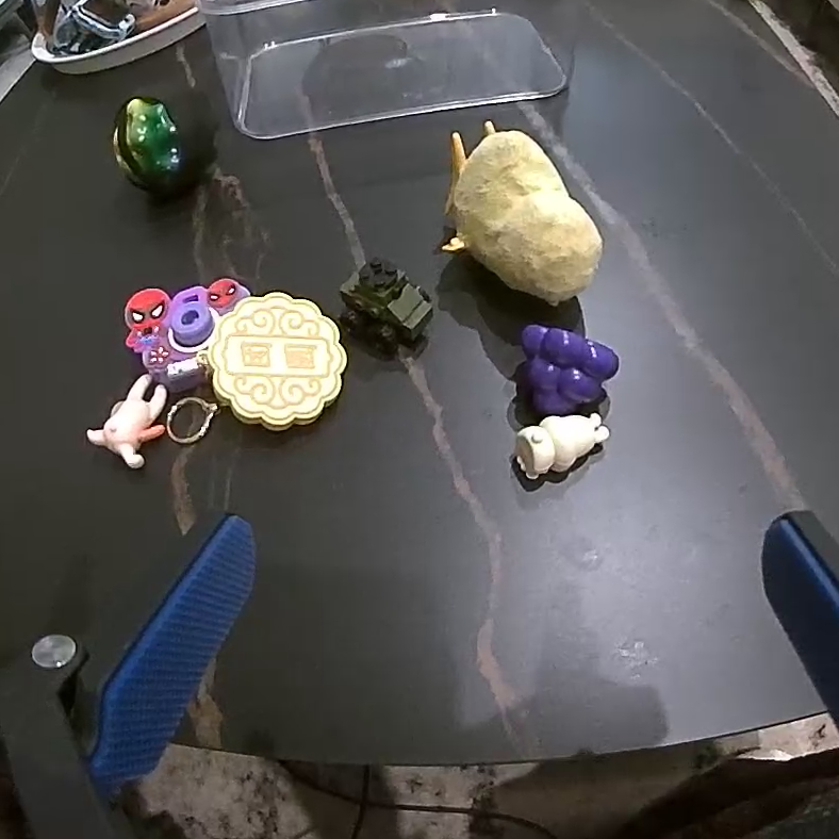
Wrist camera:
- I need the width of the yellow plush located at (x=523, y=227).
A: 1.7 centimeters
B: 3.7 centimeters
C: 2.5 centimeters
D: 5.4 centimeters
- D
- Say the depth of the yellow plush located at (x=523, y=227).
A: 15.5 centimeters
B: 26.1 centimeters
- B
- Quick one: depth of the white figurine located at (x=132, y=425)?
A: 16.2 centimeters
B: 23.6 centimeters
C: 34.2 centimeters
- B
